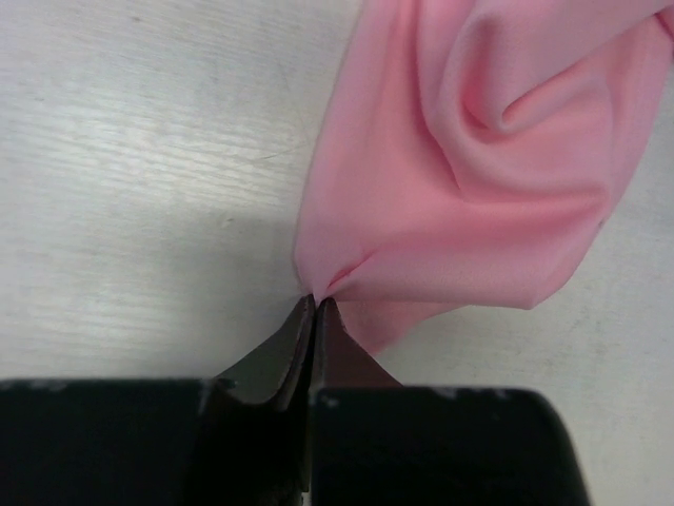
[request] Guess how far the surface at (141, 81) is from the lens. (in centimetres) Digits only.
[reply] 13.5
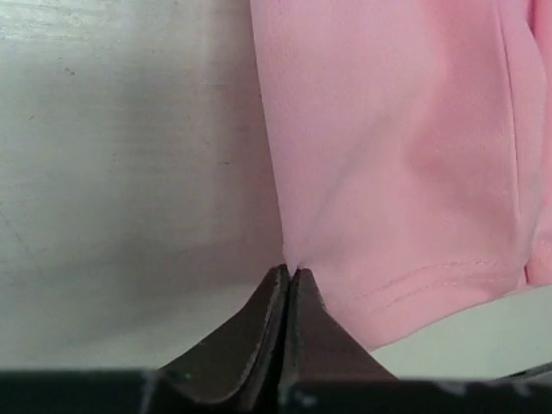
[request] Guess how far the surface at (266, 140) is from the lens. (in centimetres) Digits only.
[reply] 18.2
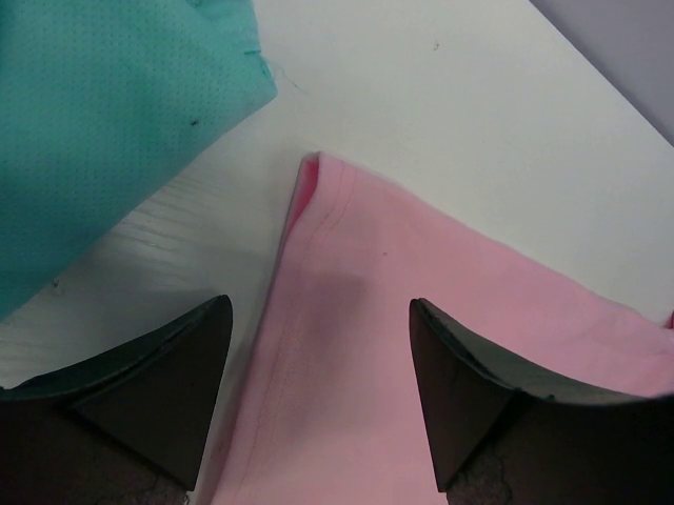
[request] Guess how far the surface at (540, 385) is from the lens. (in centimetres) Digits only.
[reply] 7.2
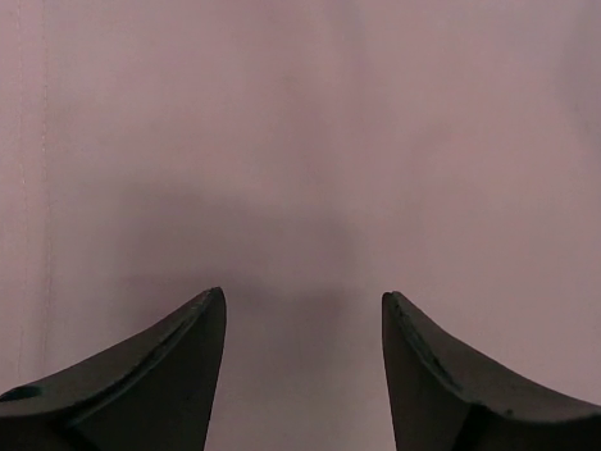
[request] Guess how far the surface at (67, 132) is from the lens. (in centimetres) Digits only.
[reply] 16.2
